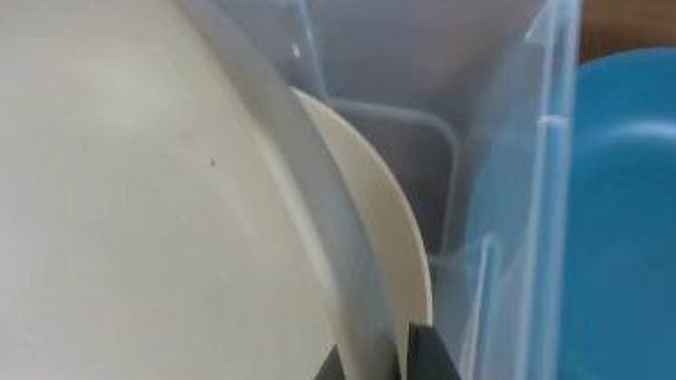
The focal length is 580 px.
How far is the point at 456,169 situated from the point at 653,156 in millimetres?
103

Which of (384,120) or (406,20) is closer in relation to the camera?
(406,20)

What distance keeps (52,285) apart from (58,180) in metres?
0.027

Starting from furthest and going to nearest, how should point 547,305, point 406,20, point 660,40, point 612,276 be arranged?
point 660,40
point 612,276
point 406,20
point 547,305

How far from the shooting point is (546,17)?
0.171m

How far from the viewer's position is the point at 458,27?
0.753 ft

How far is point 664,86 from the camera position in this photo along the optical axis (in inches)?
11.12

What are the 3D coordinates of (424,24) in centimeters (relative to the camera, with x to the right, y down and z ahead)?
(3.5, -6.8, 23.2)

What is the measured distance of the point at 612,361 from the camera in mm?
264

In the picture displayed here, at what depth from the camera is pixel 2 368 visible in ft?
0.506

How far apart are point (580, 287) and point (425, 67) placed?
128 mm

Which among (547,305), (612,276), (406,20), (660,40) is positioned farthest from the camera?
(660,40)

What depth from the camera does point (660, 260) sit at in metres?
0.275

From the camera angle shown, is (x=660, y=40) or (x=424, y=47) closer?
(x=424, y=47)

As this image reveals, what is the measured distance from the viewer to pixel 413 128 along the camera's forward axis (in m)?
0.301

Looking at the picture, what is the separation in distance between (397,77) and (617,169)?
124 millimetres

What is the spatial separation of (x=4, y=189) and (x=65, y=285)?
0.091 ft

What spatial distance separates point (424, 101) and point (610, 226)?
4.38 inches

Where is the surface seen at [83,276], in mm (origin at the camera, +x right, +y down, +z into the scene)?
(-61, 21, 145)

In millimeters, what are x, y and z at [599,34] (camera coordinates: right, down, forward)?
(149, -88, 316)

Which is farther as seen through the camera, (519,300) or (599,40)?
(599,40)

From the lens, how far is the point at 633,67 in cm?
27.8

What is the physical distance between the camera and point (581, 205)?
0.936ft
